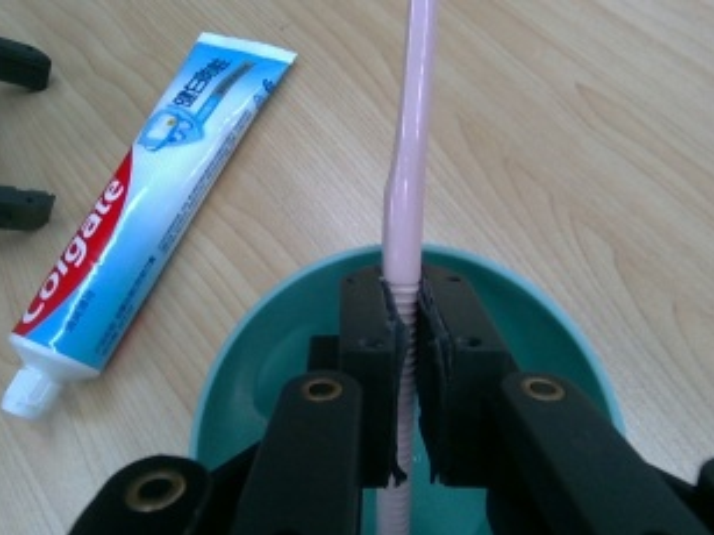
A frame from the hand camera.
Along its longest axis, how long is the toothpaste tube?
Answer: 20.9 centimeters
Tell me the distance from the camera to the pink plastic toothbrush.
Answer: 9.3 centimeters
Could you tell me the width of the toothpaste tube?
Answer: 3.7 centimeters
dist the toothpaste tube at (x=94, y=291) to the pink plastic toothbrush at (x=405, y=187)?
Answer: 16.5 centimeters
